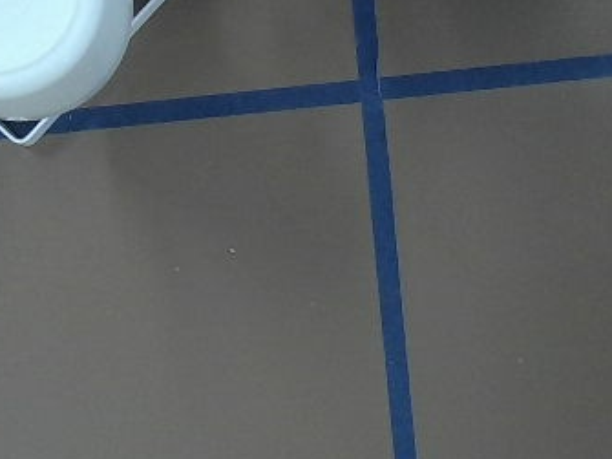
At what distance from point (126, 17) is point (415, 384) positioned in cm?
21.7

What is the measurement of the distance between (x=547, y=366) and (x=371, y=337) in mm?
79

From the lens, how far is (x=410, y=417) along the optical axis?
1.268ft

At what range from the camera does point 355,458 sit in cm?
38.4

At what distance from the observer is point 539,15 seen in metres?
0.388

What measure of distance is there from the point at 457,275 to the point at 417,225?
28 millimetres

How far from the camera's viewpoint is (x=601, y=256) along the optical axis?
1.292ft

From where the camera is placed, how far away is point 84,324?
36.9 cm

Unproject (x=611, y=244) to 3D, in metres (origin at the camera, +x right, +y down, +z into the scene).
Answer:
(0.134, 0.007, 0.394)

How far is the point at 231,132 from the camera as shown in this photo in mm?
374

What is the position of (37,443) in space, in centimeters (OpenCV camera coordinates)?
(-12.0, 9.6, 36.8)

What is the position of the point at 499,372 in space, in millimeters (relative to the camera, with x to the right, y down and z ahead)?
(86, 64, 390)

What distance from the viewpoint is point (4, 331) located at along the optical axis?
1.197 ft

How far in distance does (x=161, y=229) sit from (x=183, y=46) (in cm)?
8.1

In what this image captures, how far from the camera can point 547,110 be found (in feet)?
1.277

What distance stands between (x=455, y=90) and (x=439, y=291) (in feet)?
0.291

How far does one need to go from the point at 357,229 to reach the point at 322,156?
3.6 cm

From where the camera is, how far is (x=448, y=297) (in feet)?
1.269
